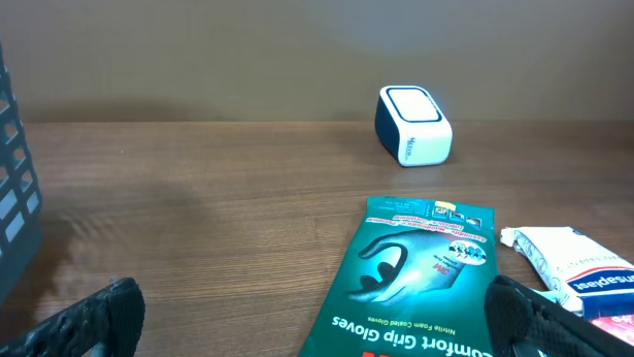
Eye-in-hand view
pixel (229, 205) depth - 0.391 metres.
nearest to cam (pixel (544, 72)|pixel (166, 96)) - Pixel (166, 96).
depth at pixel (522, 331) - 0.077 metres.
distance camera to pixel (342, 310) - 0.265 metres.
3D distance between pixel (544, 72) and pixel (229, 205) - 0.660 metres.
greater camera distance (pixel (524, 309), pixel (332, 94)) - Pixel (332, 94).
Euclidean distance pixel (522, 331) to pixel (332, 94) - 0.558 metres.
